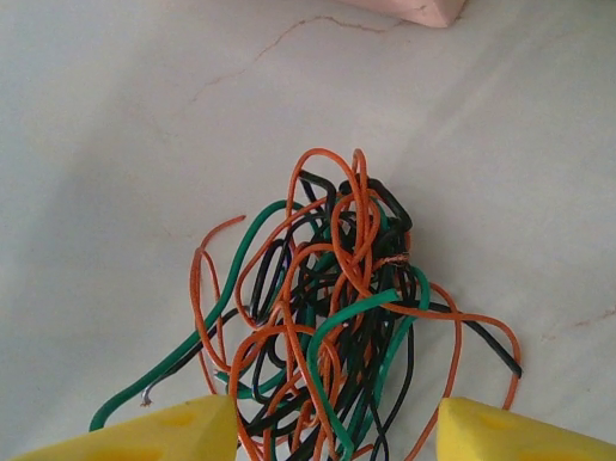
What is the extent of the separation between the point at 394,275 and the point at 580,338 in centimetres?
5.8

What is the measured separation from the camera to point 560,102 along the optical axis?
0.468 ft

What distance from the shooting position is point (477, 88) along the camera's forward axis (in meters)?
0.157

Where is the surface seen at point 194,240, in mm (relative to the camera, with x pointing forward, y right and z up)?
(215, -51, -5)

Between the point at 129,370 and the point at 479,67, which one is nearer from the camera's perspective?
the point at 479,67

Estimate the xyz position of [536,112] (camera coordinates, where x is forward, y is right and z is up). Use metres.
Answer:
(0.146, 0.072, 0.037)

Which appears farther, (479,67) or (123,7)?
(123,7)

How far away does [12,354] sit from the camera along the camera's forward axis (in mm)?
281

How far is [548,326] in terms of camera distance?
137 millimetres

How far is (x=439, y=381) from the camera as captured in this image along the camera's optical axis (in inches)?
5.96

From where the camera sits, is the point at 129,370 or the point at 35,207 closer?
the point at 129,370

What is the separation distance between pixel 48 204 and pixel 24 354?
0.087 meters

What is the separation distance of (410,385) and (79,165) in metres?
0.214

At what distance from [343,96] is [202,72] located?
0.078m

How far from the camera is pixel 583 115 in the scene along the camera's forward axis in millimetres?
139

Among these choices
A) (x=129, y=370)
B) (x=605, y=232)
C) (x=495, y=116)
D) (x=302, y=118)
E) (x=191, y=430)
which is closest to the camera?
(x=191, y=430)

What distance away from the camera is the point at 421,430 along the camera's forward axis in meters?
0.152

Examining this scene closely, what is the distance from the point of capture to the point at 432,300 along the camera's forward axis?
0.509 ft

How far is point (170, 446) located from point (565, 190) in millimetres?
128

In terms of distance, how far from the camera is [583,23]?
142 millimetres

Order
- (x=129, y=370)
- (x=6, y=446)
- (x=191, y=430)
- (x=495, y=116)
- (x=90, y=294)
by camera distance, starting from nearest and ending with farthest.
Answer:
(x=191, y=430) < (x=495, y=116) < (x=129, y=370) < (x=90, y=294) < (x=6, y=446)

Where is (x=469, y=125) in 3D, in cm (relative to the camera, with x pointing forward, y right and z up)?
(15.7, 5.4, 3.5)
